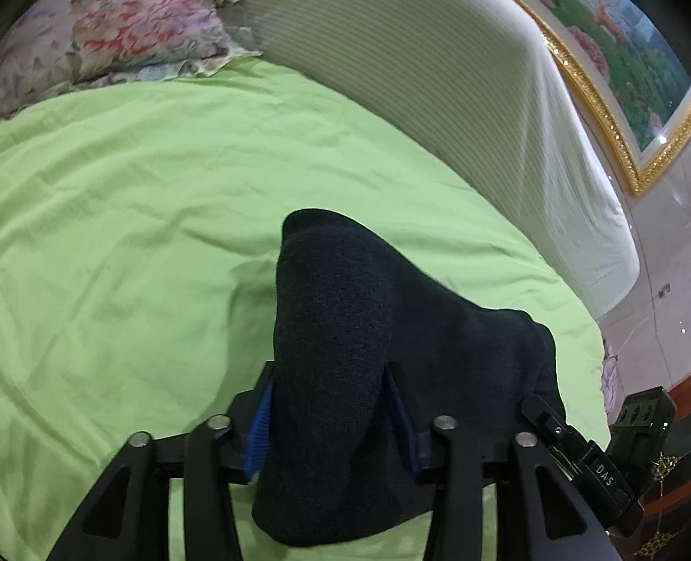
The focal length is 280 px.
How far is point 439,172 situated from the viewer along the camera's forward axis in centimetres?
41.1

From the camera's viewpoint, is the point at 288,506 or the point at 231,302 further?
the point at 231,302

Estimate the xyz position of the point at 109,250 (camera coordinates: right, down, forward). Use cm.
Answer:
(-14.4, -2.1, 12.6)

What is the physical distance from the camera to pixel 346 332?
0.115 metres

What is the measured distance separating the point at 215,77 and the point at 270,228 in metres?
0.274

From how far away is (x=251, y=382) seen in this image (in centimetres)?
14.2

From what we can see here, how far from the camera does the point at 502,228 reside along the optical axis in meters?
0.454

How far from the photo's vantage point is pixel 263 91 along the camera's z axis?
0.984 feet

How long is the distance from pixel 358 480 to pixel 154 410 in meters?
0.102

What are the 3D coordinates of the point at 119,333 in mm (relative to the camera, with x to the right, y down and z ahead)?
(-119, 27, 111)

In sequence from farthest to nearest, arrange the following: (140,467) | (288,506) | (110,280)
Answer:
(110,280) > (288,506) > (140,467)

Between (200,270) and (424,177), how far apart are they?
13.17 inches

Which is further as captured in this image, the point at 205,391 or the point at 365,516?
the point at 205,391

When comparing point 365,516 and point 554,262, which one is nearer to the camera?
point 365,516

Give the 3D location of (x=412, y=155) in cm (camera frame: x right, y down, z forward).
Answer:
(10.3, -19.1, 39.2)

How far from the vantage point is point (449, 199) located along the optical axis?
1.276 ft

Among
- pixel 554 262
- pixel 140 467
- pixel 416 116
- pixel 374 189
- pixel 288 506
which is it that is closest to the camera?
pixel 140 467

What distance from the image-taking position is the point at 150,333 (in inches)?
4.80

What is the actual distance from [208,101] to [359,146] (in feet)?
0.651

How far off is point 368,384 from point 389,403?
12 mm

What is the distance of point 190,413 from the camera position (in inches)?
4.48

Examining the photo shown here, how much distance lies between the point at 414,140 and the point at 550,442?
1.500 feet

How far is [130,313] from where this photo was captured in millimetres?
120
